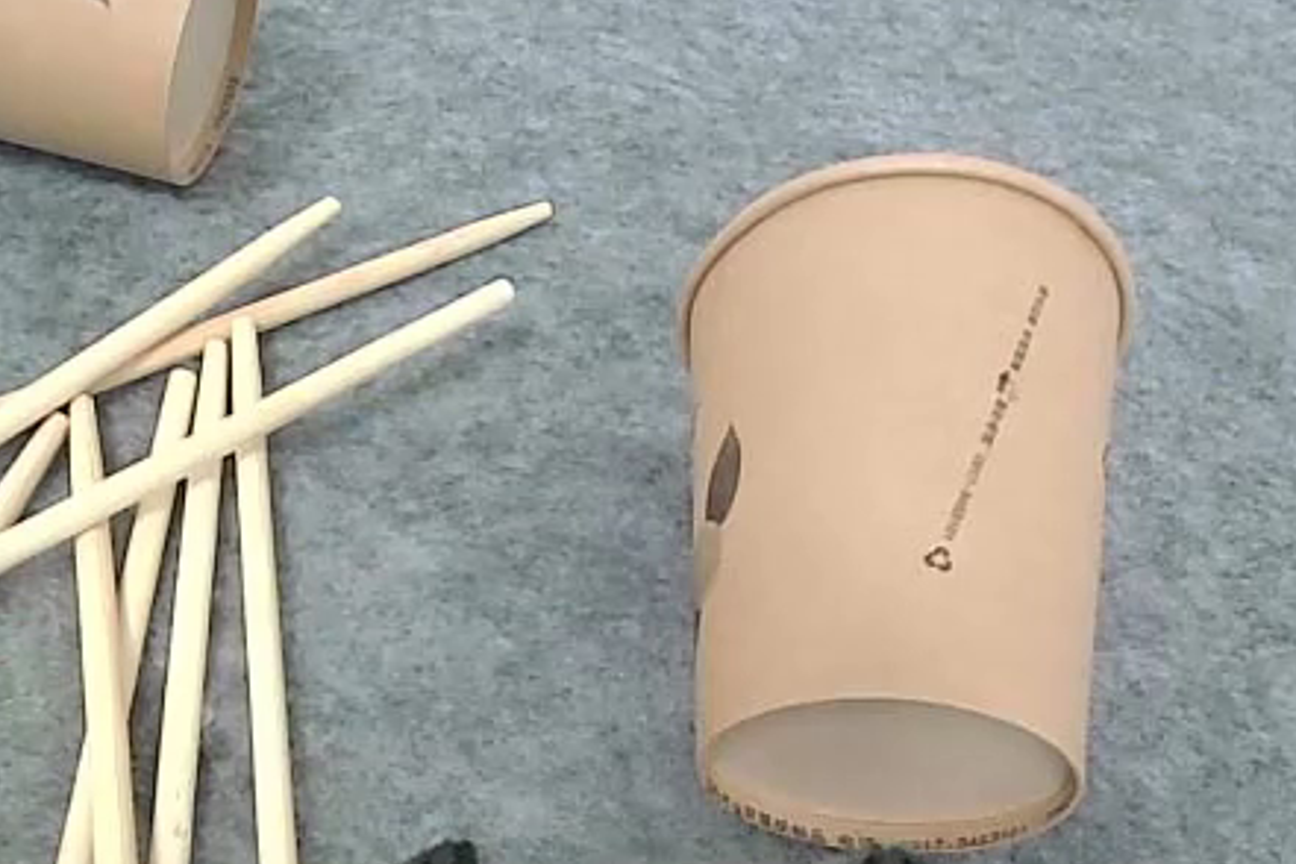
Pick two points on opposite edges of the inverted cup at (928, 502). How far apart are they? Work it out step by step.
Actual span ≈ 5.6 cm
Edge pixels: (692, 502), (1103, 502)
Span in pixels = 1103 - 692 = 411 px
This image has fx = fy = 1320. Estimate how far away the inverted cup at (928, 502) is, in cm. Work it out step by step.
Distance = focal length · actual span / span in pixels = 1320 · 5.6 / 411 = 18.0 cm
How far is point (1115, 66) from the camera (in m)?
0.314
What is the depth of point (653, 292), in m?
0.261
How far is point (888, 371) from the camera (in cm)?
17.5
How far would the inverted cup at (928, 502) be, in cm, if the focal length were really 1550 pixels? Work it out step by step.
Distance = focal length · actual span / span in pixels = 1550 · 5.6 / 411 = 21.1 cm
